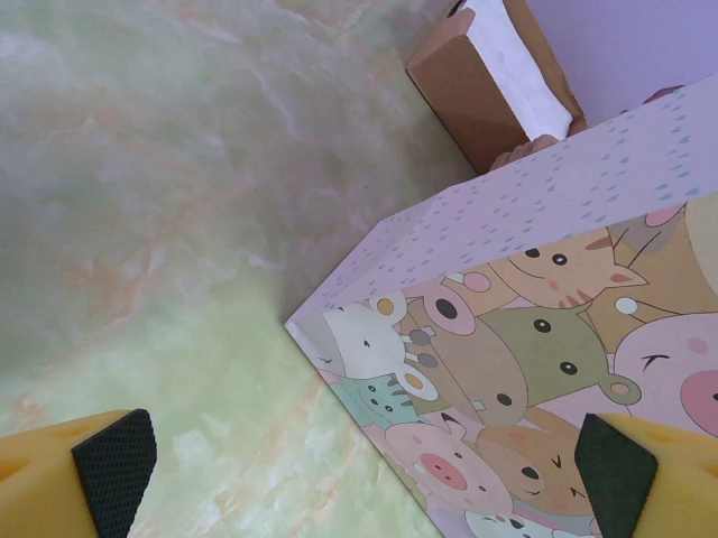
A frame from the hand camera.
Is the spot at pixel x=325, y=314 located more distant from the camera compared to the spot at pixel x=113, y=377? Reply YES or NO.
YES.
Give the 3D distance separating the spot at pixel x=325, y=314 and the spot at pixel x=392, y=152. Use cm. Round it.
17 cm.
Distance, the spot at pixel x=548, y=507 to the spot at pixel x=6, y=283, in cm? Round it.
23 cm.
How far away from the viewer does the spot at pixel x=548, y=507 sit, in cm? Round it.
19 cm.
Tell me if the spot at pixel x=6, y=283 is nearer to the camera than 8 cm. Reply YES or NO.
NO.
